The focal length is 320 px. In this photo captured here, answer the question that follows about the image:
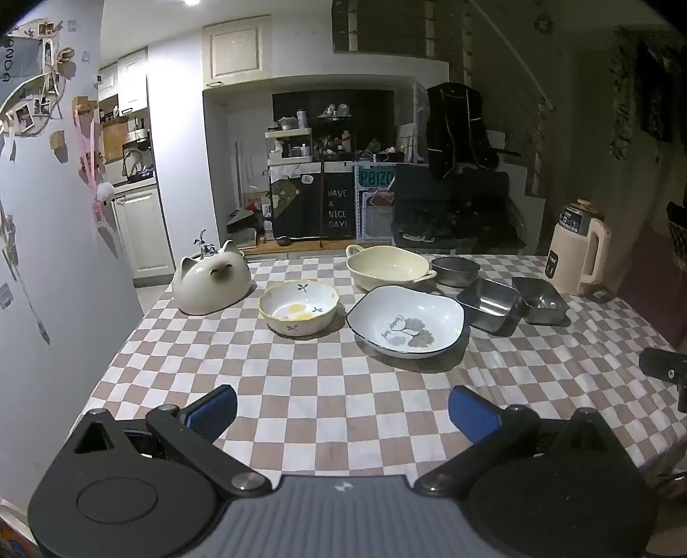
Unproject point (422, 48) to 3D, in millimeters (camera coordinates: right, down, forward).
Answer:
(544, -1820, 1584)

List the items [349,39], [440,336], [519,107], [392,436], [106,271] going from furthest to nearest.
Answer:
[519,107]
[349,39]
[106,271]
[440,336]
[392,436]

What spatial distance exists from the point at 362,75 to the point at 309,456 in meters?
2.205

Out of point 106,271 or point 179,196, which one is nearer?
point 106,271

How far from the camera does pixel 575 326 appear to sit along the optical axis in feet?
1.759

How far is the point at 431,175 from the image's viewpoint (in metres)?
1.947

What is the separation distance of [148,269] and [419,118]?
239.8 cm

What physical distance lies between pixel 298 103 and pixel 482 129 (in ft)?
4.508

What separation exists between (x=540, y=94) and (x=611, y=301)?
218.0 cm

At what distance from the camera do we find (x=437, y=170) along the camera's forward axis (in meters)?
1.910

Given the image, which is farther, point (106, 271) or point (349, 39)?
point (349, 39)

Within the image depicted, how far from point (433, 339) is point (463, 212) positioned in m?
1.766

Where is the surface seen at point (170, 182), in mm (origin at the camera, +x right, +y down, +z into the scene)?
(-1258, -956, 1952)

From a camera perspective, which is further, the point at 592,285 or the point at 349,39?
the point at 349,39

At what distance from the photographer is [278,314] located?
0.597 m

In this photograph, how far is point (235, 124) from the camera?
2.170 m

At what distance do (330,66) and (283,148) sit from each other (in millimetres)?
696

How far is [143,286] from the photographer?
7.874 ft

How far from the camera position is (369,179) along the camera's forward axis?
208.3 cm

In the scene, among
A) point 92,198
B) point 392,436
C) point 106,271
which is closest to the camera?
point 392,436

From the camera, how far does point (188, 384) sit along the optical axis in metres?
0.443

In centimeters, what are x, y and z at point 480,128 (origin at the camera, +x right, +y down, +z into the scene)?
(94.9, -128.0, 179.3)

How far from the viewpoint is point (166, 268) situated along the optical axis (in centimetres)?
233.7
